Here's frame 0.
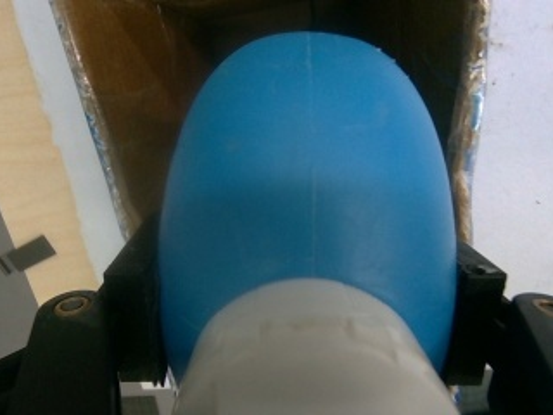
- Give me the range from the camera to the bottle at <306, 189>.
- 7 cm
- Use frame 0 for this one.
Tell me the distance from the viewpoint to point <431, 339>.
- 7 cm
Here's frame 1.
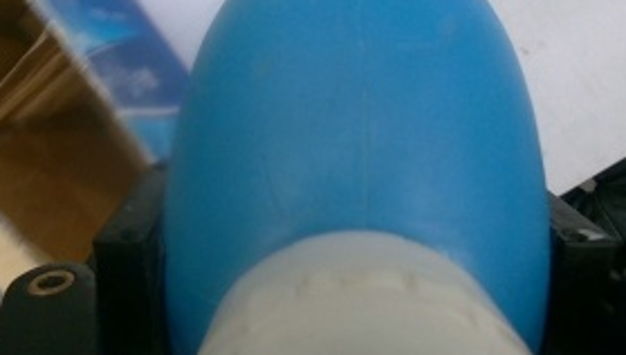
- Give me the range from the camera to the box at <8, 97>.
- 27 cm
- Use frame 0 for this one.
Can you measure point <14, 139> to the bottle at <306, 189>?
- 32 cm
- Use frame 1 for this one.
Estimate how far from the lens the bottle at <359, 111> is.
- 7 cm
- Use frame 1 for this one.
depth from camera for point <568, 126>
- 41 cm
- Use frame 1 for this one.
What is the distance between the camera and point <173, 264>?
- 8 cm
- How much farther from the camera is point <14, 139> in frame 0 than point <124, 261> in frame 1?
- 21 cm
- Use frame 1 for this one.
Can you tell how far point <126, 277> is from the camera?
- 8 cm
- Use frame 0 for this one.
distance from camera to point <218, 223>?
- 7 cm
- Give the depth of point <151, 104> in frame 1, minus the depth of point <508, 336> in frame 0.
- 21 cm
